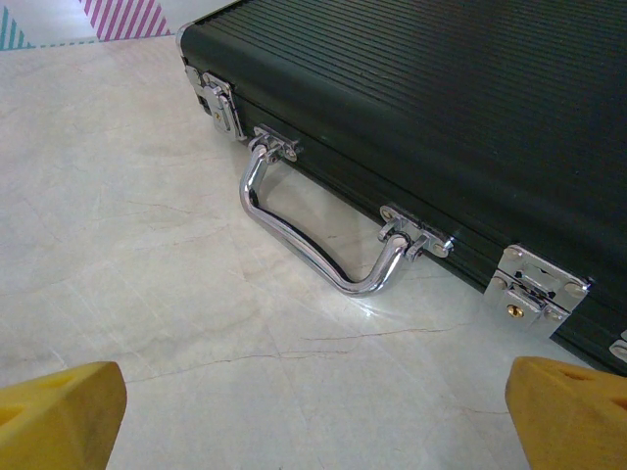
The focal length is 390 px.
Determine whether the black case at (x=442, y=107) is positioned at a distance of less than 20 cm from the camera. Yes.
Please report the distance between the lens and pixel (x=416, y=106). Around 15.8 cm.
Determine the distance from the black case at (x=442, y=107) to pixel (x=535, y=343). Around 10.4 cm.
